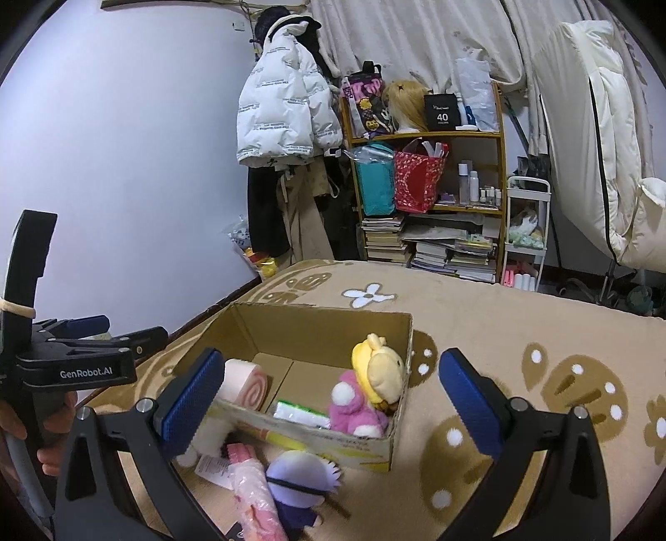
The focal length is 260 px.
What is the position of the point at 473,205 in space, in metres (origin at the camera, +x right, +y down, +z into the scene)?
(0.599, -0.300, 0.949)

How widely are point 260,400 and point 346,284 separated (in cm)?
32.7

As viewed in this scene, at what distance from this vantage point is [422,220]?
115.6cm

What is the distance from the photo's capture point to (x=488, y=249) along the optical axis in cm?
98.6

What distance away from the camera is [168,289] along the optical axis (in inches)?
42.12

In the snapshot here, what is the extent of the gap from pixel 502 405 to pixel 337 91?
1.249 meters

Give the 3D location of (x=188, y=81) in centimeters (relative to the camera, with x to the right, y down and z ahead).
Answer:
(-73.6, -99.7, 87.9)

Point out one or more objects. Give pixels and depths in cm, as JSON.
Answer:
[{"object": "purple plush", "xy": [300, 479], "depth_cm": 18.2}]

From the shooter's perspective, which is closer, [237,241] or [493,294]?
[493,294]

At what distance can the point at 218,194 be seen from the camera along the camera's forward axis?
1.191 metres

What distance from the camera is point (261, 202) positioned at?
1129 millimetres

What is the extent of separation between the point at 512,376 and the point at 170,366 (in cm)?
57.6

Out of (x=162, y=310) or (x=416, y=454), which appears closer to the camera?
(x=416, y=454)

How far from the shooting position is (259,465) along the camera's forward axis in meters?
0.201

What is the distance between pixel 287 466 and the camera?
194 millimetres

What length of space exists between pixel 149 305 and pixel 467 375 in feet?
4.267

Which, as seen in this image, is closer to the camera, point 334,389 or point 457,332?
point 334,389

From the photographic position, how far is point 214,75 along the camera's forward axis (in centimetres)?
97.8
